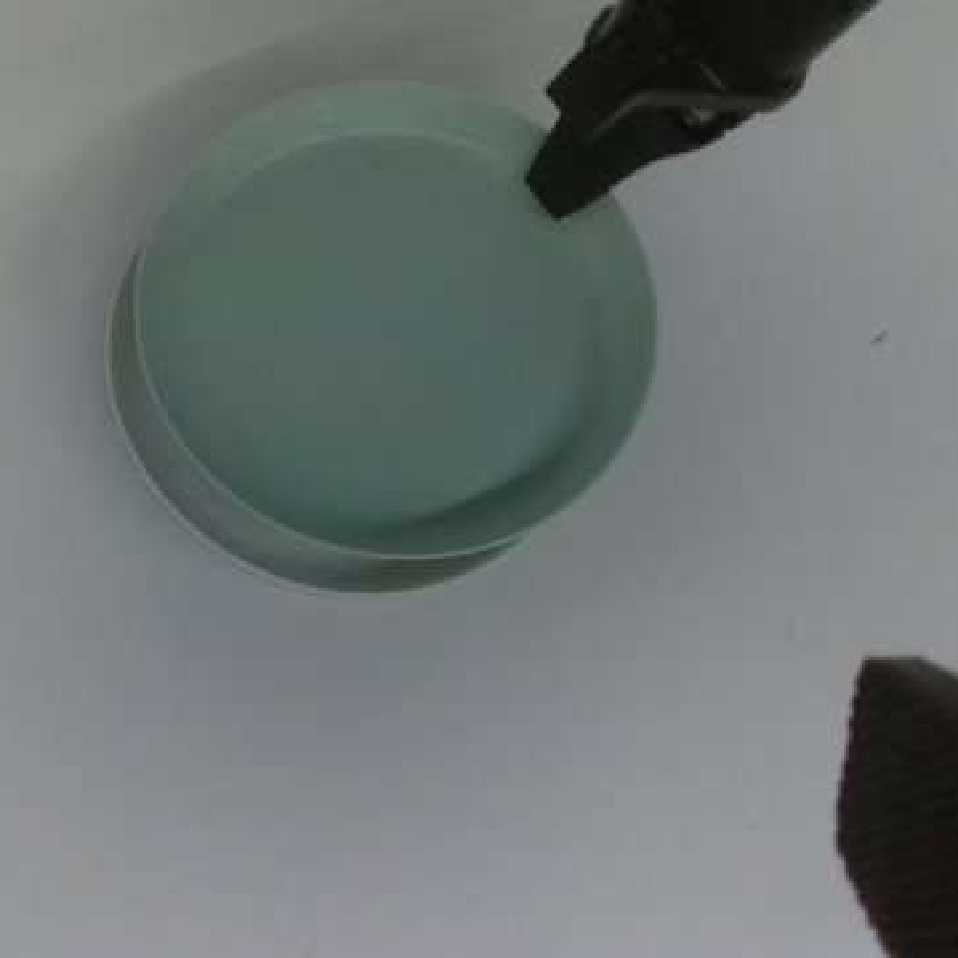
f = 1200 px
<question>Tell me how far the end effector's fingertips are from the green bowl at pixel (384,320). No need to be exact.</question>
<answer>The fingertips are 38 cm from the green bowl at pixel (384,320).</answer>
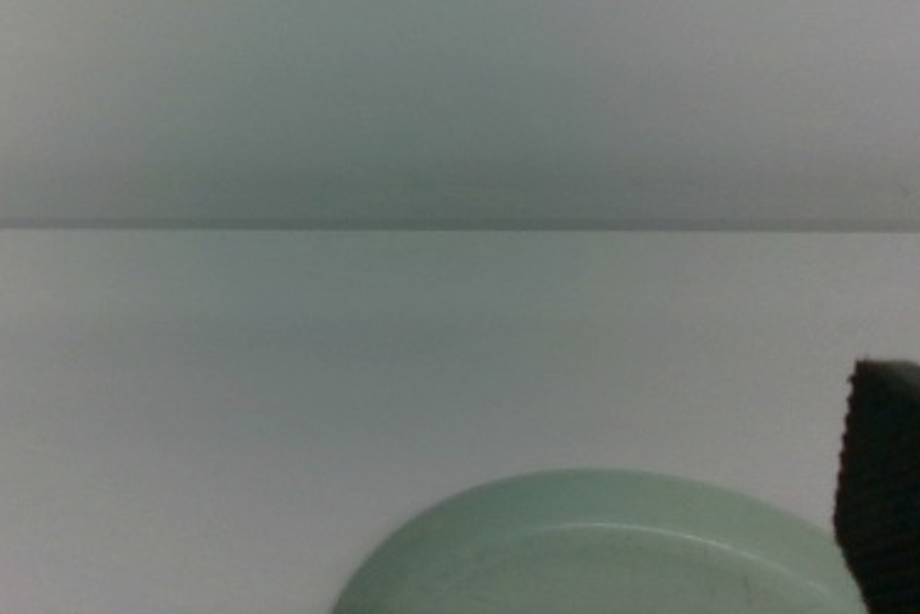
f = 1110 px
<question>Tell me how far the end effector's fingertips are from the mint green bowl at pixel (602,556). No need to be exact.</question>
<answer>The fingertips are 30 cm from the mint green bowl at pixel (602,556).</answer>
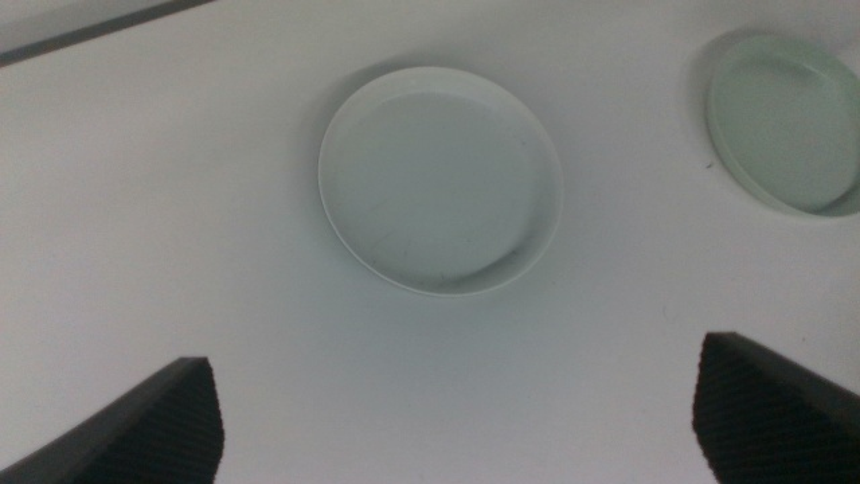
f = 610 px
<question>Tell me how far the end effector's fingertips are from the white bowl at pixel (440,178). No need to be exact.</question>
<answer>The fingertips are 37 cm from the white bowl.</answer>
